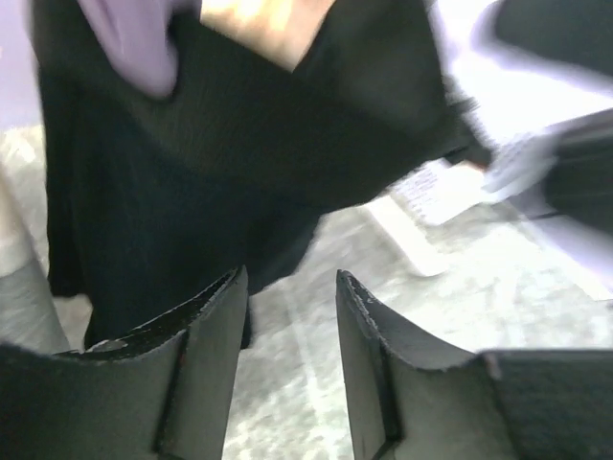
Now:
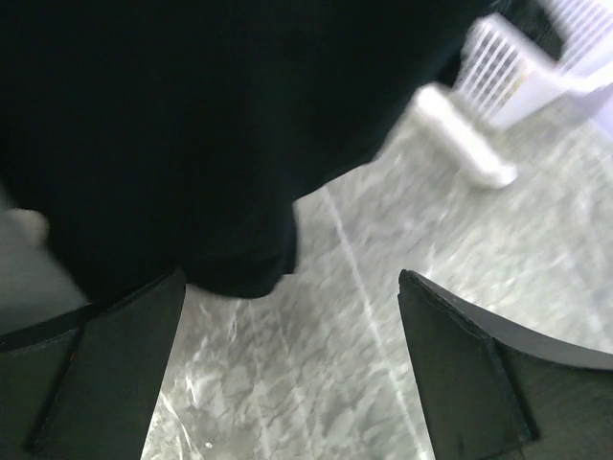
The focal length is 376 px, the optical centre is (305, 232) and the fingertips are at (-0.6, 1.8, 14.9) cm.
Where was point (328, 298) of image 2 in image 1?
[277, 371]
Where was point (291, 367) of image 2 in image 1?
[242, 431]
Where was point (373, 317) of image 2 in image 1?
[316, 388]
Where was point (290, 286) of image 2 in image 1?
[246, 359]
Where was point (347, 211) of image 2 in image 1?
[299, 296]
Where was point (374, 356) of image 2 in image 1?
[314, 424]
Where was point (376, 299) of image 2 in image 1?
[320, 372]
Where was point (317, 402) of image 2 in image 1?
out of view
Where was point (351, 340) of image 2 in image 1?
[295, 408]
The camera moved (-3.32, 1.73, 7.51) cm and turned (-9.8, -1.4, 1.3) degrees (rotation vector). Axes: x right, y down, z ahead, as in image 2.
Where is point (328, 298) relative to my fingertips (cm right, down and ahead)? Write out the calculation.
Same point in image 1: (277, 371)
Lens distortion: small
Without the rotation = (277, 371) rotated by (9.8, 1.4, -1.3) degrees = (290, 302)
Parallax in x = 290 - 328 = -38 px
Pixels from centre = 290 - 305 = -15 px
Depth = (focal length * move right - pixels from centre * move ahead) / parallax = (376 * (-3.32) - (-15) * 7.51) / (-38) = (-1248.32 - (-112.65)) / (-38) = -1135.67 / (-38) = 29.9 cm
Right of the camera = (x - centre x) * depth / focal length = (328 - 305) * 29.9 / 376 = 1.8 cm
Down from the camera = (y - centre y) * depth / focal length = (298 - 232) * 29.9 / 376 = 5.2 cm
Offset = (right, down, depth) - fingertips = (1.8, 5.2, 29.9) - (-0.6, 1.8, 14.9) = (2.4, 3.4, 15.0) cm
Between the fingers? no
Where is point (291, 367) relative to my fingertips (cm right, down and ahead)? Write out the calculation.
Same point in image 1: (242, 431)
Lens distortion: small
Without the rotation = (242, 431) rotated by (9.8, 1.4, -1.3) degrees = (259, 355)
Parallax in x = 259 - 291 = -32 px
Pixels from centre = 259 - 305 = -46 px
Depth = (focal length * move right - pixels from centre * move ahead) / parallax = (376 * (-3.32) - (-46) * 7.51) / (-32) = (-1248.32 - (-345.46)) / (-32) = -902.86 / (-32) = 28.2 cm
Right of the camera = (x - centre x) * depth / focal length = (291 - 305) * 28.2 / 376 = -1.1 cm
Down from the camera = (y - centre y) * depth / focal length = (367 - 232) * 28.2 / 376 = 10.1 cm
Offset = (right, down, depth) - fingertips = (-1.1, 10.1, 28.2) - (-0.6, 1.8, 14.9) = (-0.5, 8.3, 13.3) cm
Between the fingers? no
